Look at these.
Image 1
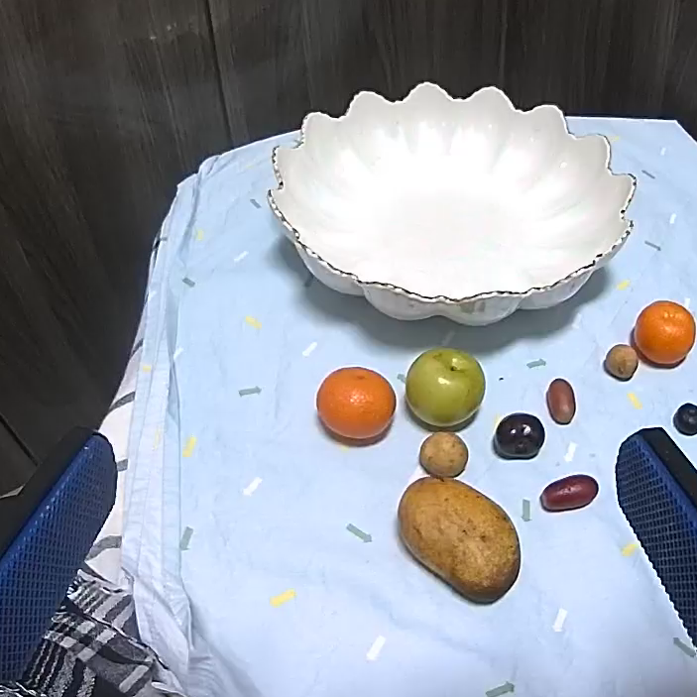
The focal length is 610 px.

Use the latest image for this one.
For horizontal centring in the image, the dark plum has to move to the left.
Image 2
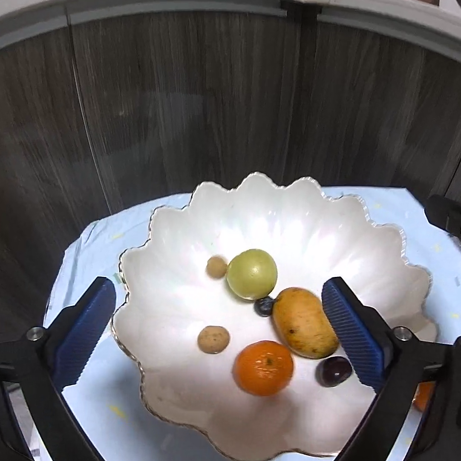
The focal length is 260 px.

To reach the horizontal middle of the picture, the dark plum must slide left.
